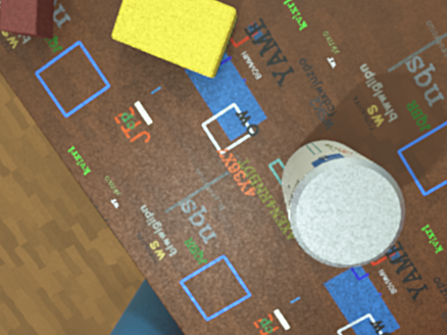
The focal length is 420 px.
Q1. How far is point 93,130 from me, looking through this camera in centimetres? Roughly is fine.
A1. 38

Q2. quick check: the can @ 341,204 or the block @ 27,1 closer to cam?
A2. can

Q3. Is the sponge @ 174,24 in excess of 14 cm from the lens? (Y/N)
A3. Y

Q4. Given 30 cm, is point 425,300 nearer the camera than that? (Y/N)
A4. N

